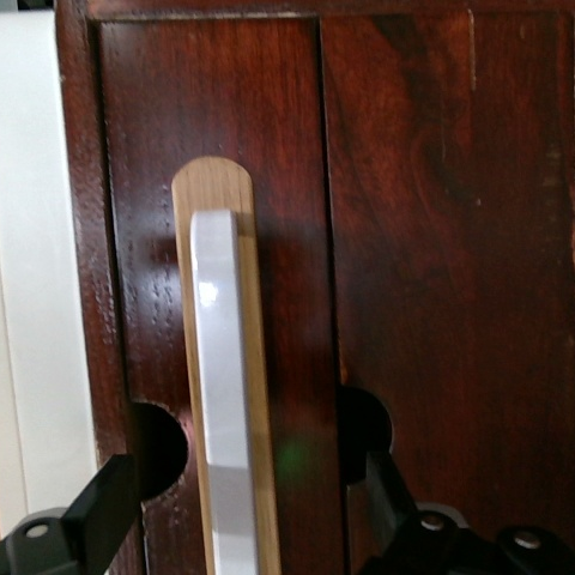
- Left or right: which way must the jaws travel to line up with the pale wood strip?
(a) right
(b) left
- b
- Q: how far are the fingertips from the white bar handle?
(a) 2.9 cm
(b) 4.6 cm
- a
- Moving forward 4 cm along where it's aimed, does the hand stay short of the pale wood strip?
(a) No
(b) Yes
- a
